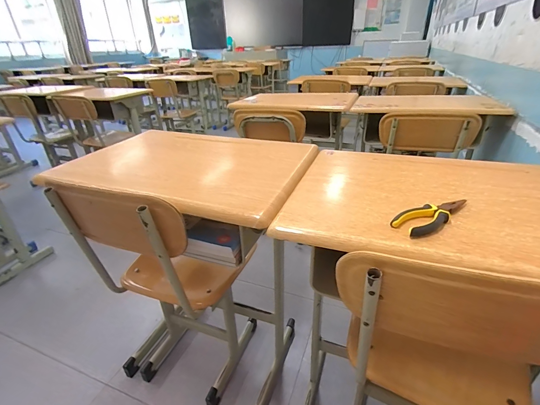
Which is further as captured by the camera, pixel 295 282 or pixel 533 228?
pixel 295 282

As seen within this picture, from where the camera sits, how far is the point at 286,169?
67.2cm

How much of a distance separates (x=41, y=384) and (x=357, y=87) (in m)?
2.470

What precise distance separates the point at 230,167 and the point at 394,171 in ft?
1.242

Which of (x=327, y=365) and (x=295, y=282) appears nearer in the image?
(x=327, y=365)

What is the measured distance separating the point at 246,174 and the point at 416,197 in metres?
0.343

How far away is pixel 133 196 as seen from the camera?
1.710 ft

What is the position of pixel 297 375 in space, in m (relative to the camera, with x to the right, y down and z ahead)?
(0.100, 0.625, 1.035)

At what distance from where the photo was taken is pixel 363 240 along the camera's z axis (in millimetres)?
429

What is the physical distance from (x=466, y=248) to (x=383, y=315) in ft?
0.495

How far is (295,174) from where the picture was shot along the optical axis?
0.658 metres

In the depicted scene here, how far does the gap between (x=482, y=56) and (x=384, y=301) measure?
184.3cm

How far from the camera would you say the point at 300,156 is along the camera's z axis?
744mm

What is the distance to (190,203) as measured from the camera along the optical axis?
0.534 metres

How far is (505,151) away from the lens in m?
1.128

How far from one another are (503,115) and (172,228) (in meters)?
1.325

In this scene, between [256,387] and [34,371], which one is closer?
[256,387]

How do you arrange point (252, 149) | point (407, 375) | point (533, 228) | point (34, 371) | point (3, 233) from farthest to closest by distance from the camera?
point (3, 233), point (34, 371), point (252, 149), point (407, 375), point (533, 228)

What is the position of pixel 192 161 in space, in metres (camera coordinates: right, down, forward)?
(-0.201, -0.106, 0.745)

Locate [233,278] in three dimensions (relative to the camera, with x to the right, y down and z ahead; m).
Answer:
(-0.109, 0.229, 0.863)

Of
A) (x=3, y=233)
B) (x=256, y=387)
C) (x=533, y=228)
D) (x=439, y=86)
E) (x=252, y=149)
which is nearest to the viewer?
(x=533, y=228)

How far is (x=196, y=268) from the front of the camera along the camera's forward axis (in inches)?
33.82

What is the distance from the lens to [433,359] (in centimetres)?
59.6
